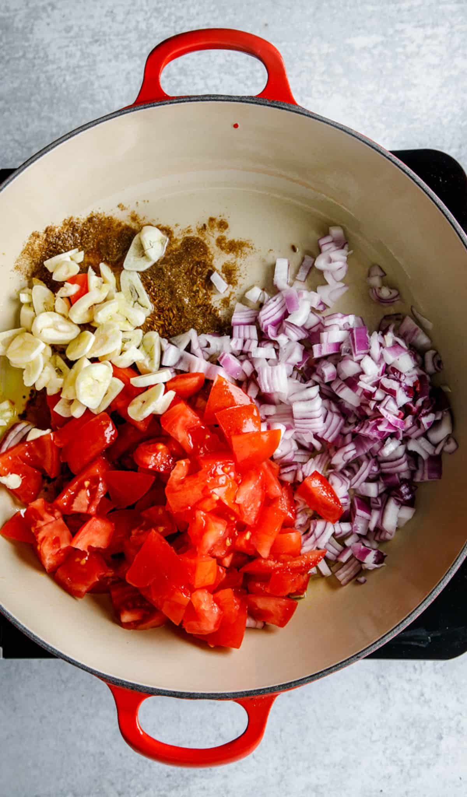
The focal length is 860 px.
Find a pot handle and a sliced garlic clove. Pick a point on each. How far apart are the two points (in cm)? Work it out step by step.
Pot handle: pixel (190, 755), depth ≈ 51.0 cm
Sliced garlic clove: pixel (54, 328), depth ≈ 55.4 cm
Gap across the image ≈ 27.1 cm
Depth gap = 55.4 - 51.0 = 4.4 cm
Total distance = √(gap across the image² + depth gap²) = √(27.1² + 4.4²) = 27.5 cm
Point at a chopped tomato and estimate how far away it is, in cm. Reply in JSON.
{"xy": [162, 576], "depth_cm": 51.4}
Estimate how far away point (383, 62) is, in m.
0.614
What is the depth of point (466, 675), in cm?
60.7
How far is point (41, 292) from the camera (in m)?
0.565
